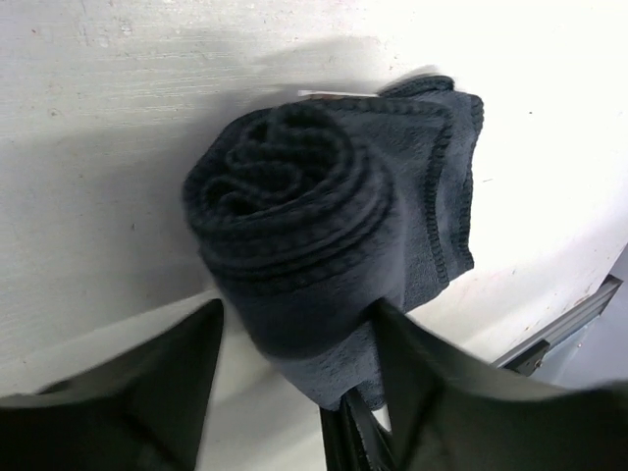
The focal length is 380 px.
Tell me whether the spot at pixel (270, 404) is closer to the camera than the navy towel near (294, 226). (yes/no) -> No.
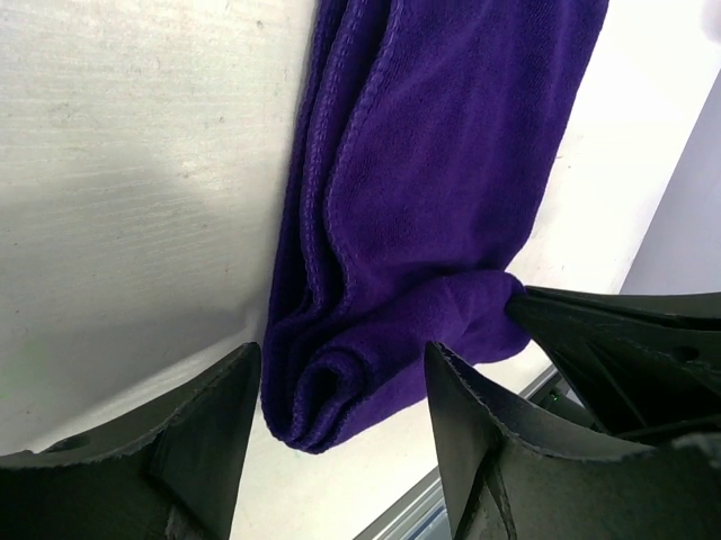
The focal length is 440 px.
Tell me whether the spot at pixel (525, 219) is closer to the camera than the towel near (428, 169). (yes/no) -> No.
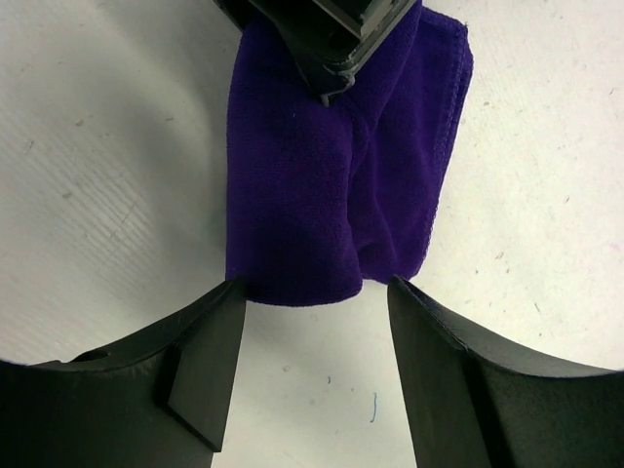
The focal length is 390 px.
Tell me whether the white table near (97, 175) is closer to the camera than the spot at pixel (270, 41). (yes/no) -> No.
